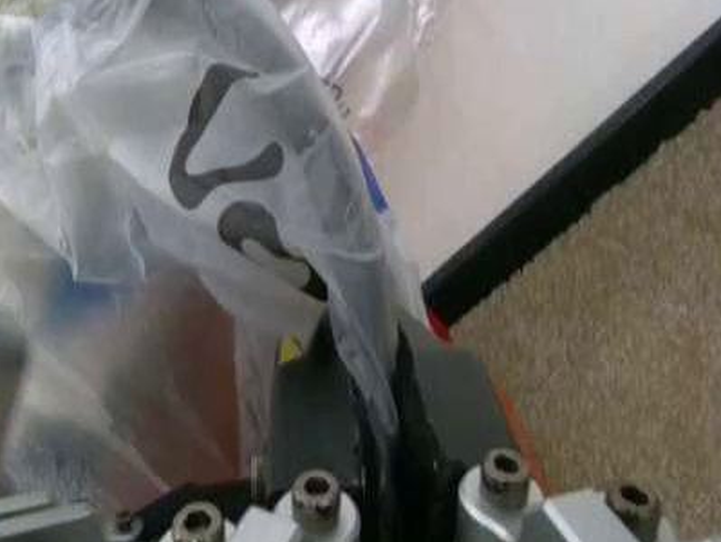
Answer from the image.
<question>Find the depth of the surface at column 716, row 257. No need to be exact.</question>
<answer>I'd say 0.44 m.</answer>
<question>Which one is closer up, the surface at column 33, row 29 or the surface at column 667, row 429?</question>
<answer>The surface at column 33, row 29, it seems.</answer>
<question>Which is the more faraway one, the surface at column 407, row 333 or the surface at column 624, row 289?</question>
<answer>Looks like the surface at column 624, row 289.</answer>
